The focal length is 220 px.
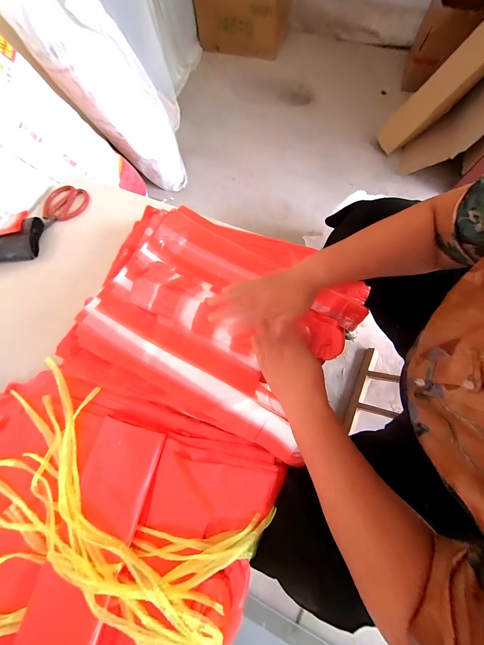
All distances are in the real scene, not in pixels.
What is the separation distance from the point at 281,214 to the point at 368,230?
959 mm

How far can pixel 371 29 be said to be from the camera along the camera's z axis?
1.456 meters

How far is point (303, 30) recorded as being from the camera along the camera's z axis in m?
1.444

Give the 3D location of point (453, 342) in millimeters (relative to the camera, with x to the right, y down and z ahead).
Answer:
(253, 24, 263)

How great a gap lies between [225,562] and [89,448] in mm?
267

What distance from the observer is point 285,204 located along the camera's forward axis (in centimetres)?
120.4

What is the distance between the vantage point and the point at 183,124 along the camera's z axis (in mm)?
1386

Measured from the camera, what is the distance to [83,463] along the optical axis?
35.3cm

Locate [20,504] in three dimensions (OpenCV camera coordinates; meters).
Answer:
(-0.344, 0.282, 0.341)

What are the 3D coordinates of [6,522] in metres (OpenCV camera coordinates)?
(-0.350, 0.297, 0.327)

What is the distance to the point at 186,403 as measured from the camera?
0.374 metres

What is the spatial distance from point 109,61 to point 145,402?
1131mm

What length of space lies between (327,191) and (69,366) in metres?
1.350

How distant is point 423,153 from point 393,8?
1270 mm

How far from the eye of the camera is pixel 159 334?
16.09 inches

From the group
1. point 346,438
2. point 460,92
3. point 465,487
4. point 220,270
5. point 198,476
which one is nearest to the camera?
point 465,487

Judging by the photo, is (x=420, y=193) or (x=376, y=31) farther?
(x=376, y=31)

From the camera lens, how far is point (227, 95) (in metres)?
1.478

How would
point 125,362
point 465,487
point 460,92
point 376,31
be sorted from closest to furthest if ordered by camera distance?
1. point 465,487
2. point 125,362
3. point 460,92
4. point 376,31

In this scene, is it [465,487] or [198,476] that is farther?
[198,476]

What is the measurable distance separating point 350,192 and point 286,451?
50.82 inches

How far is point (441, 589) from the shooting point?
202 mm

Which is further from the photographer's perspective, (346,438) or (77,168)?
(77,168)
